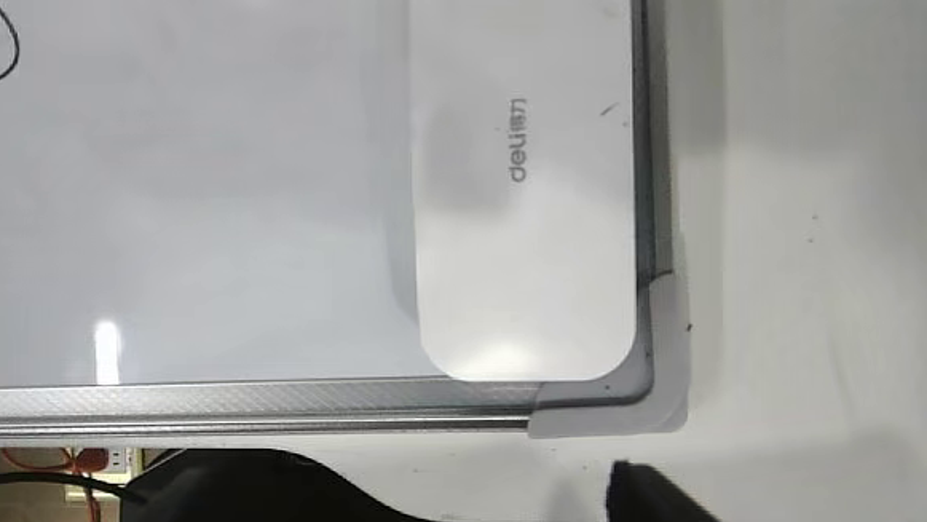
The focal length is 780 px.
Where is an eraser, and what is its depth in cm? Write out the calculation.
Pixel: (528, 209)
Opposite edges: (411, 191), (633, 189)
Apparent size = √((633 - 411)² + (191 - 189)²) = 222 px
Physical size ≈ 6.1 cm
Depth = focal length · physical size / apparent size = 780 · 6.1 / 222 = 21.4 cm
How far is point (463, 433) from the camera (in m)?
0.267
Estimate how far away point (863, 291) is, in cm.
24.1
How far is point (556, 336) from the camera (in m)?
0.220
